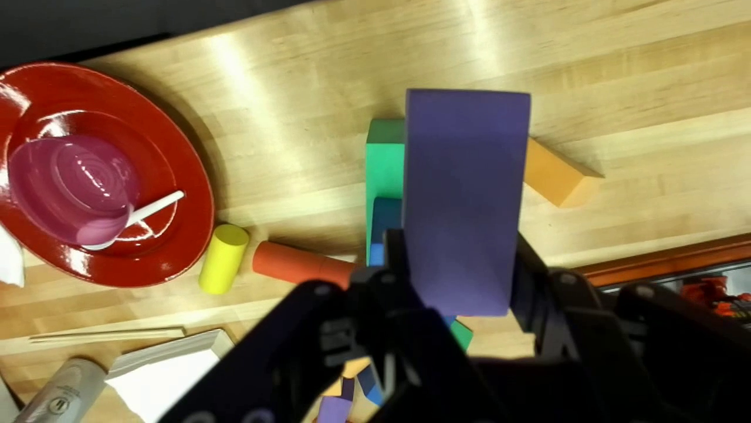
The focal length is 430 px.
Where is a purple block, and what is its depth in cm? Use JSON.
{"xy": [466, 171], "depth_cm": 13.6}
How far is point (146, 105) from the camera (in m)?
0.408
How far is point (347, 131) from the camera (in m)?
0.432
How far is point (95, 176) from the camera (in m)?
0.463
